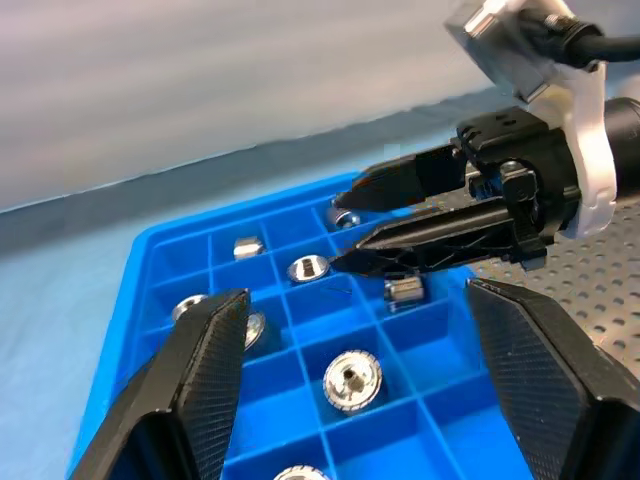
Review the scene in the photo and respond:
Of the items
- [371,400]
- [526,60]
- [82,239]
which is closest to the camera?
[526,60]

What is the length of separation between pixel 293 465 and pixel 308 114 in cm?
57.4

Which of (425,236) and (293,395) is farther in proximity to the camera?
(293,395)

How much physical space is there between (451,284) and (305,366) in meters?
0.104

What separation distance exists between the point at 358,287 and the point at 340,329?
0.036 meters

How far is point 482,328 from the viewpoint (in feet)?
0.322

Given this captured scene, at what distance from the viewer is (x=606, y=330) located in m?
0.248

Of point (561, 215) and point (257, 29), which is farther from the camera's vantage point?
point (257, 29)

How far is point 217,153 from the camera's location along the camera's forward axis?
2.173ft

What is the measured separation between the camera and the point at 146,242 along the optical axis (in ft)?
1.137

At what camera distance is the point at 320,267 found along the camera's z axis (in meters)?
0.319

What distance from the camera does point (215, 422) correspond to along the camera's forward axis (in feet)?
0.245

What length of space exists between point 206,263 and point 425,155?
238 millimetres

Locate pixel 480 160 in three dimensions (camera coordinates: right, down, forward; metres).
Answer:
(0.068, -0.035, 0.167)

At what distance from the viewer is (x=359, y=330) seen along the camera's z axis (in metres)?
0.245

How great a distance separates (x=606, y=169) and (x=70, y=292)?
0.454 m

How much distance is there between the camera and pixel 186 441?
6.3 centimetres

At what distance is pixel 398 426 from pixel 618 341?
151 millimetres

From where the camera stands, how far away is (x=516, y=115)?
0.173m

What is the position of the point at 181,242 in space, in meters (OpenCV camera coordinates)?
(-0.126, 0.000, 0.359)

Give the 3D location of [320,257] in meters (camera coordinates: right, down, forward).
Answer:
(0.000, 0.012, 0.329)

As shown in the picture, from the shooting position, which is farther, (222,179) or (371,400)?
(222,179)

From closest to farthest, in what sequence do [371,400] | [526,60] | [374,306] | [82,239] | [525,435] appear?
[525,435]
[526,60]
[371,400]
[374,306]
[82,239]
